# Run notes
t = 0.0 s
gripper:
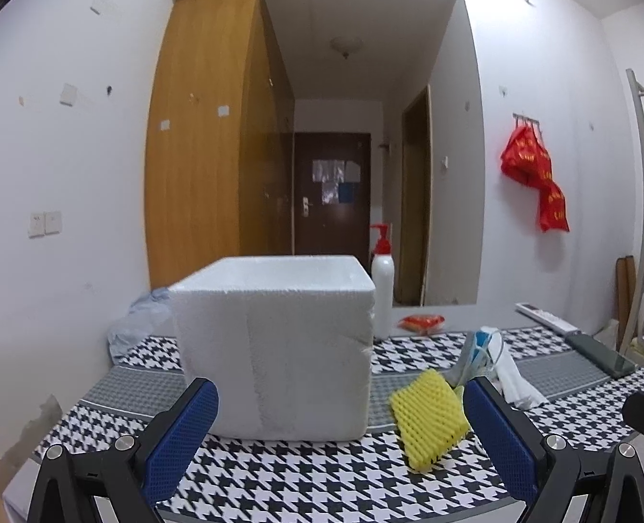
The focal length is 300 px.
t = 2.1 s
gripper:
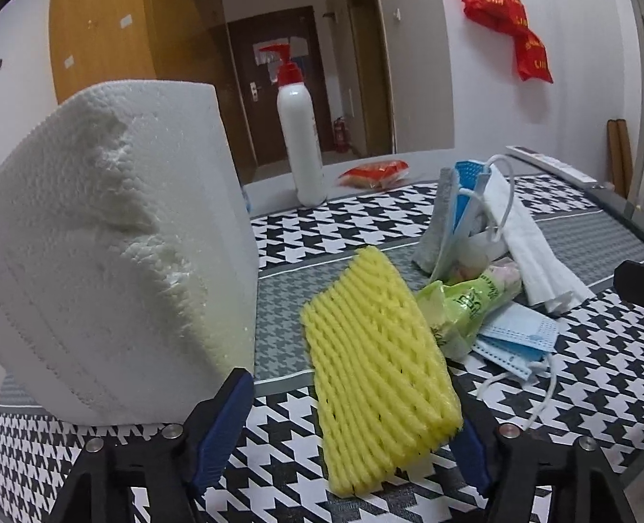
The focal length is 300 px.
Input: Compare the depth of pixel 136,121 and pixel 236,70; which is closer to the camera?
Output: pixel 136,121
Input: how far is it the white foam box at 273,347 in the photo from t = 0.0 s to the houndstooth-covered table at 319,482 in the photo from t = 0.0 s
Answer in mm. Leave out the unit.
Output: 128
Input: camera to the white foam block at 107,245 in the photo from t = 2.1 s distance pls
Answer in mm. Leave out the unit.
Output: 78
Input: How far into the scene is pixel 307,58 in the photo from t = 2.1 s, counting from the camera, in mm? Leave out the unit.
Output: 3034
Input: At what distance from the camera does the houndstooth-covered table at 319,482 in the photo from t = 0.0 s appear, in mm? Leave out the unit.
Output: 205
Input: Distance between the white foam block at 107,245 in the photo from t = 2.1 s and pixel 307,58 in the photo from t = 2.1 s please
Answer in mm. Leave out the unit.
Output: 3898
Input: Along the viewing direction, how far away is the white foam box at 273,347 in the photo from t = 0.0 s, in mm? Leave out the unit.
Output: 237
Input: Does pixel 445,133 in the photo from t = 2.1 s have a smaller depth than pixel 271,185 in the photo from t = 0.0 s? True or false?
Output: true
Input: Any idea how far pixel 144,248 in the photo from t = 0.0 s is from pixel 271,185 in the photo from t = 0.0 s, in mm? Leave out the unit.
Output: 1228
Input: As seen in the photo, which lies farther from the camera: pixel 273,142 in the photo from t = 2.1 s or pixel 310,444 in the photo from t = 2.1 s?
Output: pixel 273,142 in the photo from t = 2.1 s
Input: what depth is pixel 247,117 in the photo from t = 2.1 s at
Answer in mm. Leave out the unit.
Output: 3365
